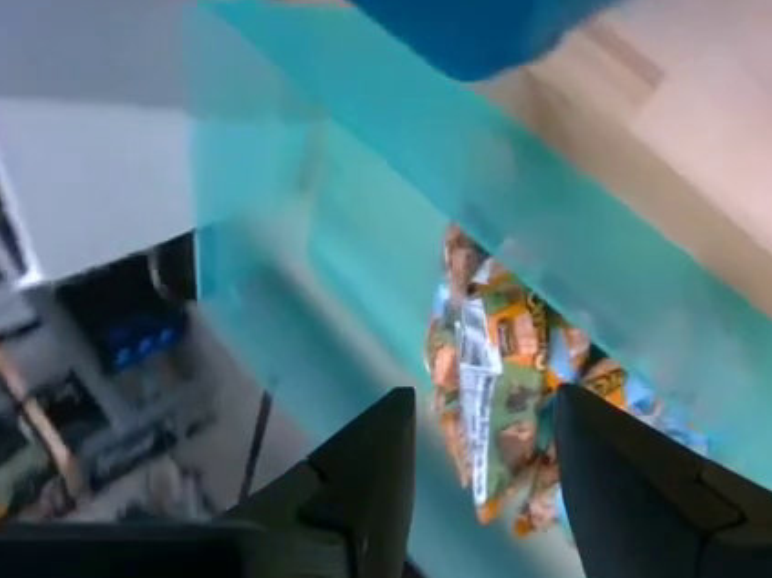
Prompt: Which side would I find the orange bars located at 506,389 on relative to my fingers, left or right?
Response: Right

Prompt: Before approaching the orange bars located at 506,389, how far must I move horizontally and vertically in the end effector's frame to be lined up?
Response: Right 0.017 m and down 0.050 m

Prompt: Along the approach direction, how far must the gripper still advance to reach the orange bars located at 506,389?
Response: Around 0.108 m

